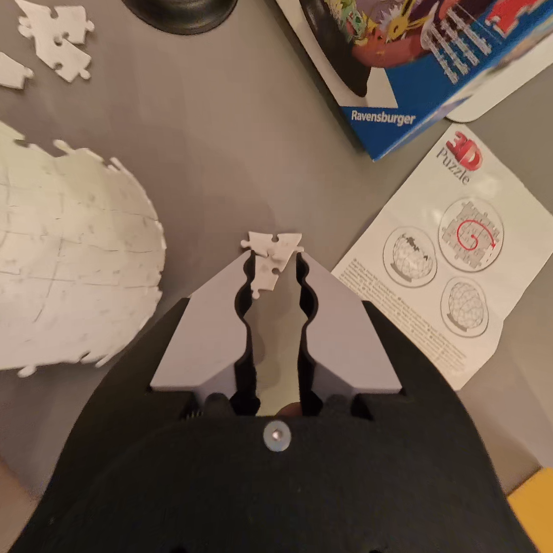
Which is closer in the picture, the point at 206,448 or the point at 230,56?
the point at 206,448

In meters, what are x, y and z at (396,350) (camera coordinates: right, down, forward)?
(0.038, 0.023, 0.074)

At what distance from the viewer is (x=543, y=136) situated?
0.212 m

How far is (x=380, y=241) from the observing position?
18.9 centimetres

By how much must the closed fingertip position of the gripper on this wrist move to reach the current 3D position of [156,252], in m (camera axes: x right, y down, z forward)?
(-0.064, 0.002, -0.029)

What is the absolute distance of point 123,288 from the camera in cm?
12.4

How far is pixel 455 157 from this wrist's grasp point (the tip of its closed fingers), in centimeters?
18.4

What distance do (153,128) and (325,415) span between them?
206 millimetres

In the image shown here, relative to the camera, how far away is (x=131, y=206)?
119mm

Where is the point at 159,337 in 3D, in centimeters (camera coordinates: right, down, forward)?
(-3.9, 2.0, 7.7)

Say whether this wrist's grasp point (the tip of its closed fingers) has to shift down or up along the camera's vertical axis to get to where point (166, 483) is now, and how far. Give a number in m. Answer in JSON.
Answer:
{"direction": "down", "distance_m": 0.053}

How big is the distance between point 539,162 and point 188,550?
341 millimetres

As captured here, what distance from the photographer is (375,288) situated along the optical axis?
0.189 metres

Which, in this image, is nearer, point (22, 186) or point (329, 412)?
point (329, 412)

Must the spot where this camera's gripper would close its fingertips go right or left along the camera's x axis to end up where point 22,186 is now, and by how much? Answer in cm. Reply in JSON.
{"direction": "left", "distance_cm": 13.1}

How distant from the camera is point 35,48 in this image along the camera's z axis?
0.157m

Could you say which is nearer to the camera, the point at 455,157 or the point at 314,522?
the point at 314,522

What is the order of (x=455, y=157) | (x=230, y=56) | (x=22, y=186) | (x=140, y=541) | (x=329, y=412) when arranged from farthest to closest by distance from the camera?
(x=455, y=157)
(x=230, y=56)
(x=22, y=186)
(x=329, y=412)
(x=140, y=541)

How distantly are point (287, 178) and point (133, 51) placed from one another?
141mm

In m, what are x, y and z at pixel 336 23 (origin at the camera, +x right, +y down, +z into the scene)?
(0.038, -0.159, 0.146)

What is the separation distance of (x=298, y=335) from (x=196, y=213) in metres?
0.120

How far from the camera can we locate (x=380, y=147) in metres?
0.166

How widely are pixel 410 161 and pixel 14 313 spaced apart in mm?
282

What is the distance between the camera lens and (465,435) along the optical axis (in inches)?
2.11

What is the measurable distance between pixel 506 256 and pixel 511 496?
0.209 meters

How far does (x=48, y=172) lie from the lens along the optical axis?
0.395ft

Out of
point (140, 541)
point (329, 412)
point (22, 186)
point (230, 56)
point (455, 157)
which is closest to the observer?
point (140, 541)
